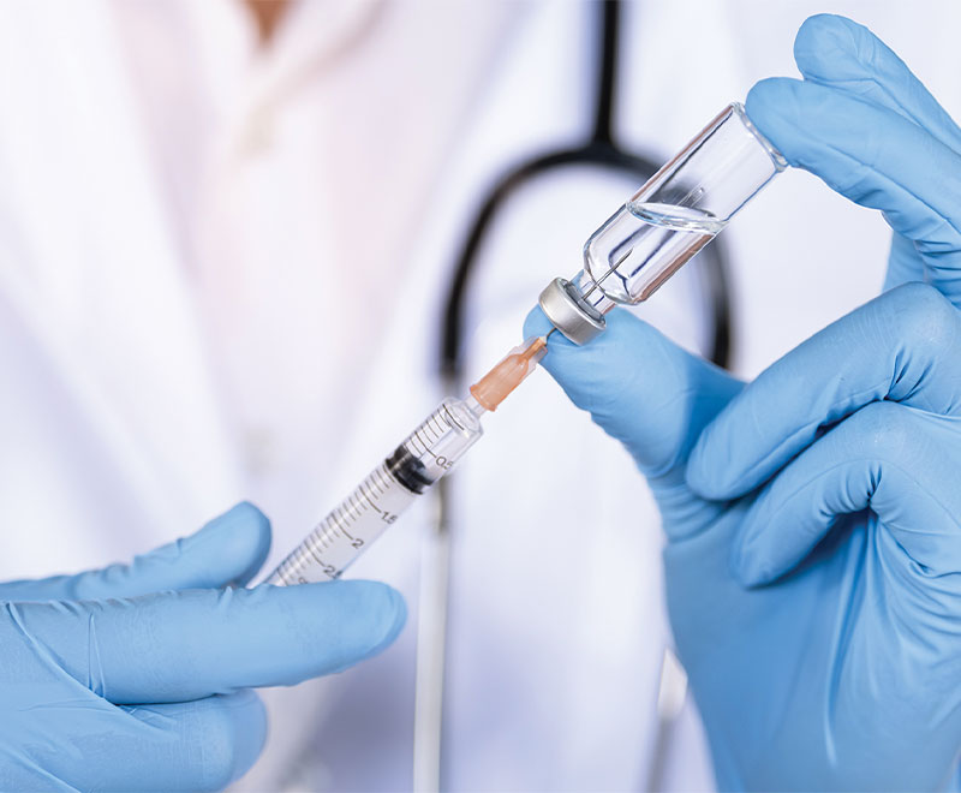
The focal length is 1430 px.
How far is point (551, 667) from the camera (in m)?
0.346
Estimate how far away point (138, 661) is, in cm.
26.7
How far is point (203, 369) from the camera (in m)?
0.363
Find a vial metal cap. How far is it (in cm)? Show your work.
Pixel: (569, 311)
Opposite edges: (545, 286), (594, 337)
Apparent size = √((594 - 545)² + (337 - 286)²) = 71 px
True size ≈ 1.3 cm
Depth = focal length · true size / apparent size = 1430 · 1.3 / 71 = 26.2 cm
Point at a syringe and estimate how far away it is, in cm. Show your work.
Pixel: (405, 473)
Opposite edges: (278, 584), (544, 339)
Apparent size = √((544 - 278)² + (584 - 339)²) = 362 px
True size ≈ 7.1 cm
Depth = focal length · true size / apparent size = 1430 · 7.1 / 362 = 28.0 cm
